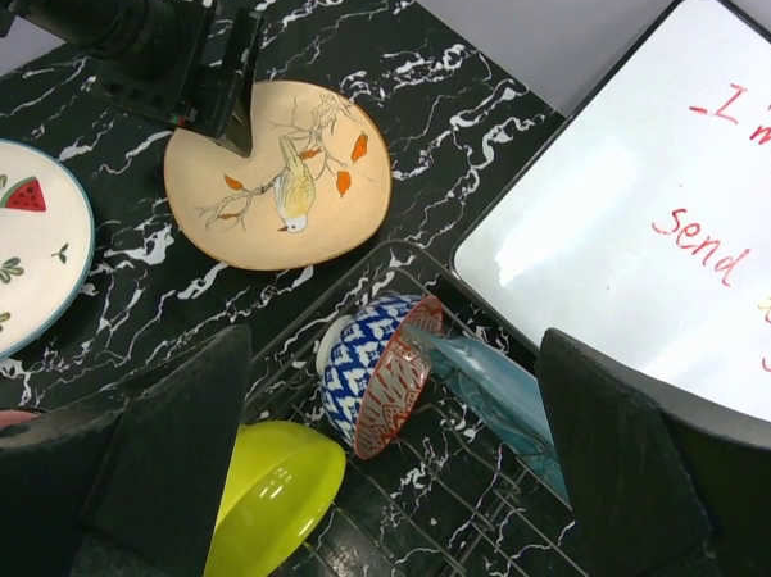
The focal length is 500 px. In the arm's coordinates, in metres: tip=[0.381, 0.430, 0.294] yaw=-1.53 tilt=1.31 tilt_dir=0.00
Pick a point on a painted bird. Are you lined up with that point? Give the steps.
Painted bird: pixel (294, 185)
Spot straight below the gripper: (353, 425)
Gap right in the image ≈ -0.056 m
Gap up in the image ≈ 0.227 m
Image right, in the arm's axes = (cos(yaw), sin(yaw)) = (cos(-1.53), sin(-1.53)) = (0.041, -0.999)
Image up, in the arm's axes = (-sin(yaw), cos(yaw)) = (0.999, 0.041)
Move = gap right * image right + gap up * image up = -0.056 * (0.041, -0.999) + 0.227 * (0.999, 0.041) = (0.224, 0.065) m
Goal = tip + move = (0.381, 0.430) + (0.224, 0.065) = (0.605, 0.495) m
Length of the move = sqrt(0.224^2 + 0.065^2) = 0.233 m
Lined up (within 0.02 m)? 0.233 >= 0.02, so no
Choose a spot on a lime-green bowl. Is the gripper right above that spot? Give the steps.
Lime-green bowl: pixel (277, 513)
Spot straight below the gripper: (353, 425)
Gap right in the image ≈ -0.046 m
Gap up in the image ≈ -0.048 m
Image right, in the arm's axes = (cos(yaw), sin(yaw)) = (cos(-1.53), sin(-1.53)) = (0.041, -0.999)
Image up, in the arm's axes = (-sin(yaw), cos(yaw)) = (0.999, 0.041)
Move = gap right * image right + gap up * image up = -0.046 * (0.041, -0.999) + (-0.048) * (0.999, 0.041) = (-0.050, 0.044) m
Goal = tip + move = (0.381, 0.430) + (-0.050, 0.044) = (0.331, 0.474) m
Length of the move = sqrt((-0.050)^2 + 0.044^2) = 0.067 m
Lined up (within 0.02 m)? 0.067 >= 0.02, so no
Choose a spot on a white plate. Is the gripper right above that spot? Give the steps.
White plate: pixel (35, 208)
Spot straight below the gripper: (353, 425)
Gap right in the image ≈ -0.269 m
Gap up in the image ≈ 0.186 m
Image right, in the arm's axes = (cos(yaw), sin(yaw)) = (cos(-1.53), sin(-1.53)) = (0.041, -0.999)
Image up, in the arm's axes = (-sin(yaw), cos(yaw)) = (0.999, 0.041)
Move = gap right * image right + gap up * image up = -0.269 * (0.041, -0.999) + 0.186 * (0.999, 0.041) = (0.175, 0.276) m
Goal = tip + move = (0.381, 0.430) + (0.175, 0.276) = (0.556, 0.706) m
Length of the move = sqrt(0.175^2 + 0.276^2) = 0.327 m
Lined up (within 0.02 m)? 0.327 >= 0.02, so no
